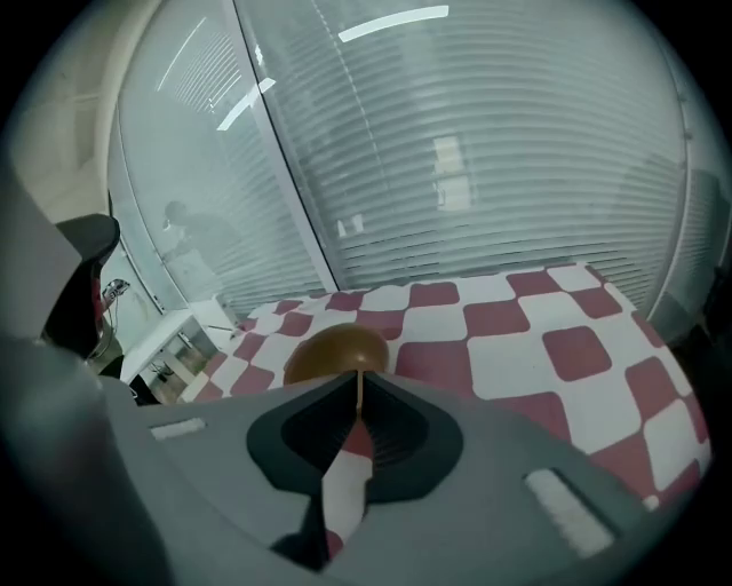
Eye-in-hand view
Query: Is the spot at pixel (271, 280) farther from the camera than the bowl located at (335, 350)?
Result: yes
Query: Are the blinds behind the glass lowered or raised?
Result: The blinds behind the glass are lowered.
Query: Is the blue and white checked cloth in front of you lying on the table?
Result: The checked cloth is on the table, but it is red and white, not blue and white.
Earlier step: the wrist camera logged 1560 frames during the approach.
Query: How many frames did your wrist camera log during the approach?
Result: My wrist camera logged 1560 frames during the approach.
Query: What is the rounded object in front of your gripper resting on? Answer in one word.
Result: Tablecloth
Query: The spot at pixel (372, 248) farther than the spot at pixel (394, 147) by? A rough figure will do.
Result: 5 inches
